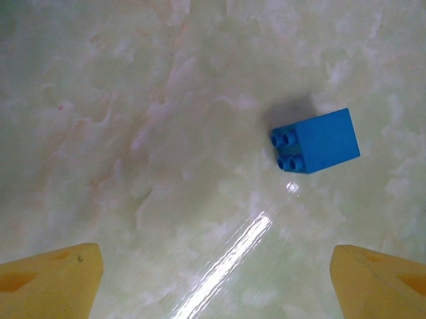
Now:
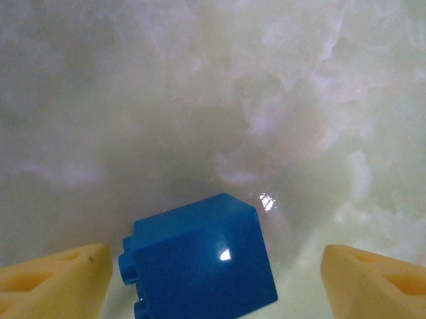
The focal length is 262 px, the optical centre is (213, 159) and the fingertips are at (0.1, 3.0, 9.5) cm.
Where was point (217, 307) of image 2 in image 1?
[333, 155]
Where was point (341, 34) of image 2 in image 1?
[381, 22]
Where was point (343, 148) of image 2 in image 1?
[385, 91]
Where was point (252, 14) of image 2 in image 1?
[329, 13]
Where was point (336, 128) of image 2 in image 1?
[380, 79]
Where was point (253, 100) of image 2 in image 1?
[332, 63]
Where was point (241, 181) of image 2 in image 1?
[327, 108]
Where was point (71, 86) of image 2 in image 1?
[239, 55]
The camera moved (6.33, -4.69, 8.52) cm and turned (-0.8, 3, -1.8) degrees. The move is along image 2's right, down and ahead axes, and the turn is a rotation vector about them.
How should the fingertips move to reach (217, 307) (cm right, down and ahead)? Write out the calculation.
Same point in image 1: (333, 155)
Lens distortion: small
Corrected for the turn = (333, 155) rotated by (0.8, -3, 1.8) degrees = (317, 155)
Parallax in y = 155 - 307 = -152 px
Pixels from centre = 155 - 159 = -4 px
Depth = (focal length × move down - pixels from centre × move ahead) / parallax = (262 × (-4.69) - (-4) × 8.52) / (-152) = (-1228.78 - (-34.08)) / (-152) = -1194.7 / (-152) = 7.9 cm
Right of the camera = (x - centre x) × depth / focal length = (217 - 213) × 7.9 / 262 = 0.1 cm
Down from the camera = (y - centre y) × depth / focal length = (307 - 159) × 7.9 / 262 = 4.5 cm
Offset = (right, down, depth) - fingertips = (0.1, 4.5, 7.9) - (0.1, 3.0, 9.5) = (0.0, 1.5, -1.6) cm
Between the fingers? yes
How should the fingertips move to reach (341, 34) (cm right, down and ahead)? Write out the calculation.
Same point in image 1: (381, 22)
Lens distortion: small, but the parallax is too slight for a reliable depth
Depth by eye ≈ 12.4 cm
Right of the camera = (x - centre x) × depth / focal length = (341 - 213) × 12.4 / 262 = 6.1 cm
Down from the camera = (y - centre y) × depth / focal length = (34 - 159) × 12.4 / 262 = -5.9 cm
Offset = (right, down, depth) - fingertips = (6.1, -5.9, 12.4) - (0.1, 3.0, 9.5) = (6.0, -8.9, 2.9) cm
Between the fingers? no
